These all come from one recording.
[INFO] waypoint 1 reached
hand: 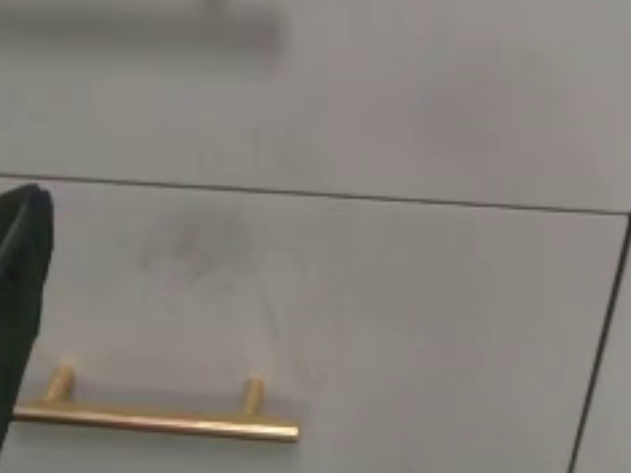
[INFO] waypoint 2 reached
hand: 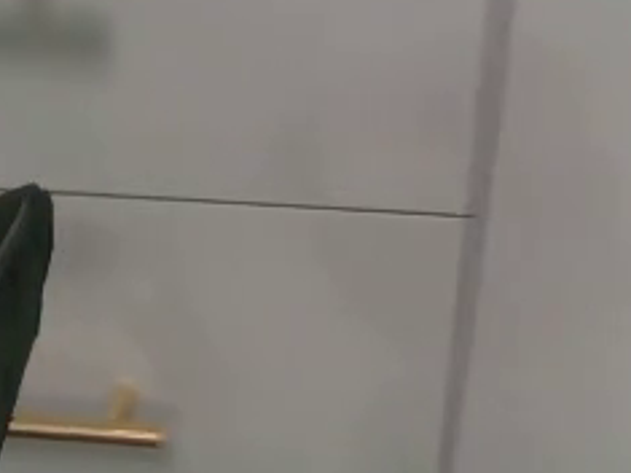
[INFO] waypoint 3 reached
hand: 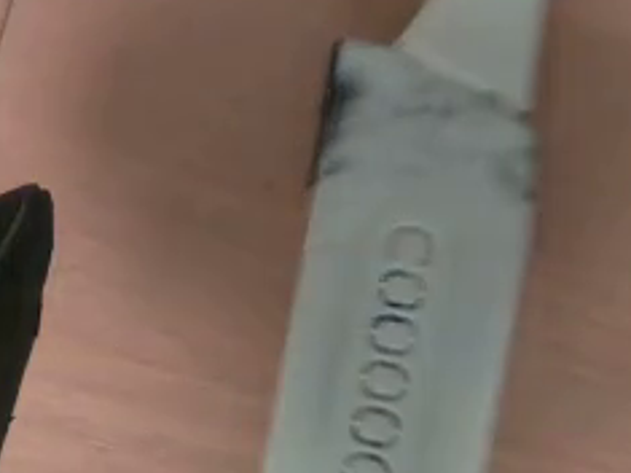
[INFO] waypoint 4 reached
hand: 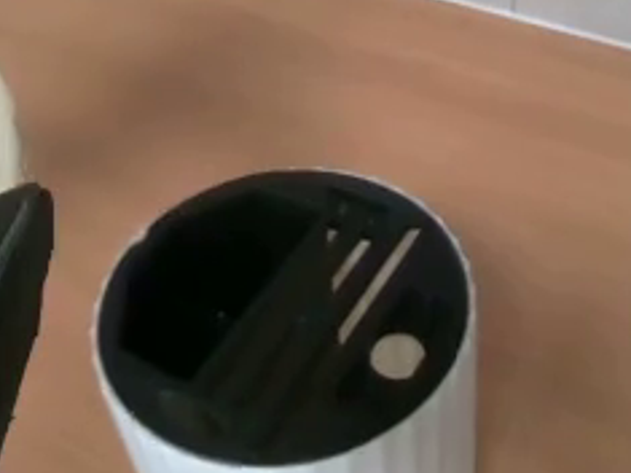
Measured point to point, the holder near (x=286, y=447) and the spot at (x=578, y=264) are 35.7 centimetres apart.
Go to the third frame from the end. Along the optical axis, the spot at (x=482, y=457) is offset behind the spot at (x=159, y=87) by 12.3 centimetres.
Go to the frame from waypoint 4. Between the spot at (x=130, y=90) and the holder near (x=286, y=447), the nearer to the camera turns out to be the holder near (x=286, y=447).
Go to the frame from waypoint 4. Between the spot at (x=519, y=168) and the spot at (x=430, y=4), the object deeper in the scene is the spot at (x=430, y=4).
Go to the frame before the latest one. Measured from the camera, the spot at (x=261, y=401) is 19.1 centimetres away.
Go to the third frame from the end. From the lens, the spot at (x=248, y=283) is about 37.9 centimetres away.
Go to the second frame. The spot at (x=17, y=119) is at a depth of 33.4 centimetres.
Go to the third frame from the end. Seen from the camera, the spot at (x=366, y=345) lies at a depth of 39.7 centimetres.
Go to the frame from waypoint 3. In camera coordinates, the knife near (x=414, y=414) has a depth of 17.9 centimetres.
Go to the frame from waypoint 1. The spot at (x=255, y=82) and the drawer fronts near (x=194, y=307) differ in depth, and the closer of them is the spot at (x=255, y=82).
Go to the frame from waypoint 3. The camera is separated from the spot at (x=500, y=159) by 18.3 centimetres.
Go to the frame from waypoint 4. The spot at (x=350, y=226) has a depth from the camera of 36.6 centimetres.
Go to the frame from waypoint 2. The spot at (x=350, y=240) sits 35.9 centimetres from the camera.
